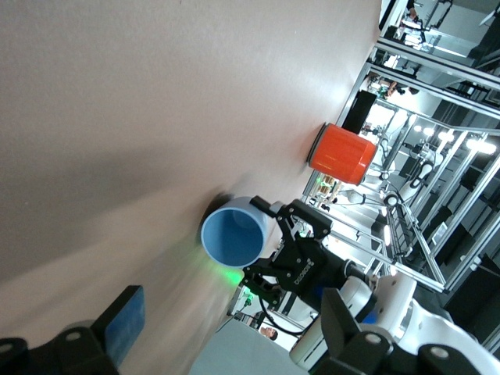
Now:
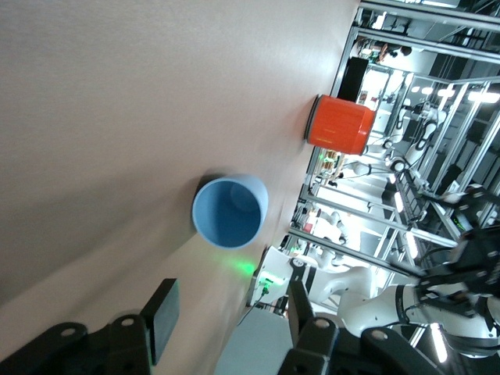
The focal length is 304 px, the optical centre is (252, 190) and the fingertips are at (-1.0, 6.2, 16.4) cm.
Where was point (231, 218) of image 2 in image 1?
[232, 235]
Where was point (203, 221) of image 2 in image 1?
[209, 241]
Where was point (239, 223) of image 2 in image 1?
[238, 241]
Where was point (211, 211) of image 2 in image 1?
[217, 232]
